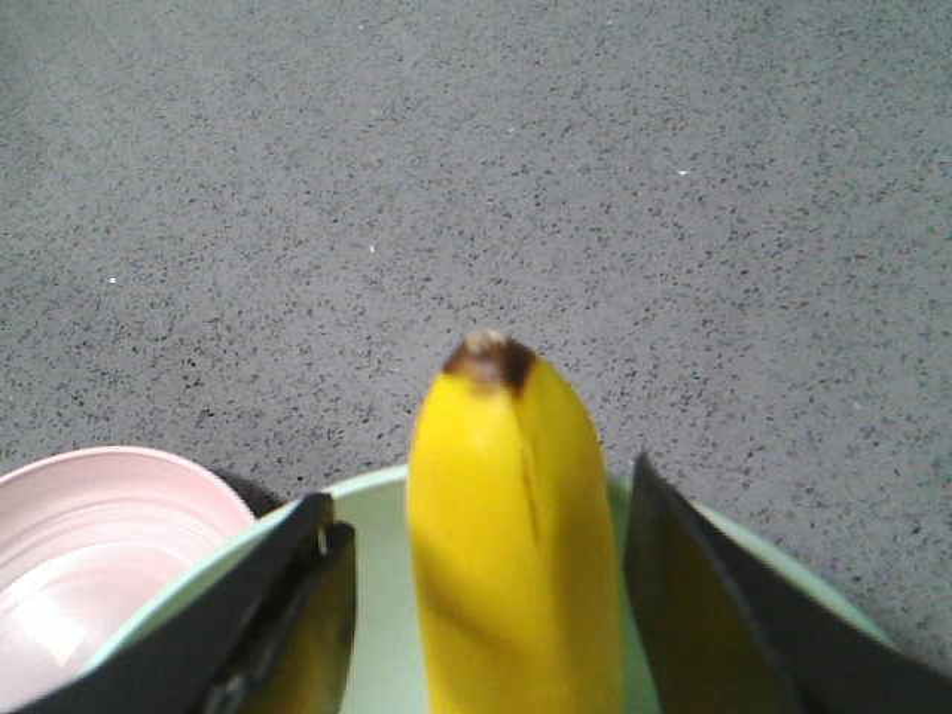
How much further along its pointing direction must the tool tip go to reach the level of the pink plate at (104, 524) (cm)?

Something like 14.9 cm.

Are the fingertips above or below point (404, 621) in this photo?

In the photo, the fingertips are above point (404, 621).

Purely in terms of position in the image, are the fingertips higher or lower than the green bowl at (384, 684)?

In the image, the fingertips appear higher than the green bowl at (384, 684).

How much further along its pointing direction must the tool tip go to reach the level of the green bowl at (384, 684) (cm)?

Something like 5.7 cm.

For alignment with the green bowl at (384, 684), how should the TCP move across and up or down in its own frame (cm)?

To center the green bowl at (384, 684) on the tool axis, the gripper moves 2.7 cm to the left and 8.7 cm down.

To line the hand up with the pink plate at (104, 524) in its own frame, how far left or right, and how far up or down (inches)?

You'd move 5.9 in to the left and 3.9 in down.

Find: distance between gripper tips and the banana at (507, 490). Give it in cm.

Roughly 1.2 cm.

